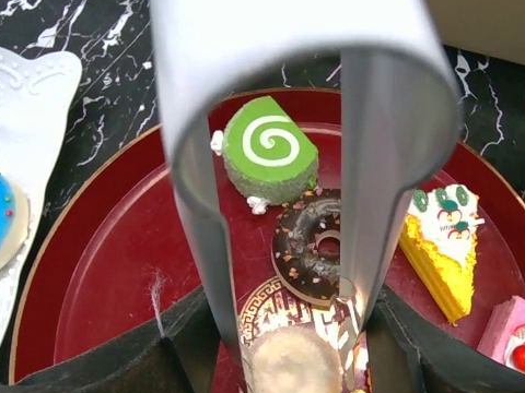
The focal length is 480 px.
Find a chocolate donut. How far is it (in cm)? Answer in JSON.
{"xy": [311, 218], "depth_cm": 26.8}
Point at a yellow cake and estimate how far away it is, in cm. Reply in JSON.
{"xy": [443, 221], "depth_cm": 25.8}
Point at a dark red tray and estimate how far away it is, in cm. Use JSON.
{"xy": [114, 248], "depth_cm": 29.0}
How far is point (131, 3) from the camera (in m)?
0.36
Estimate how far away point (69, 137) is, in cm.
32.0
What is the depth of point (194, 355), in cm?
10.9
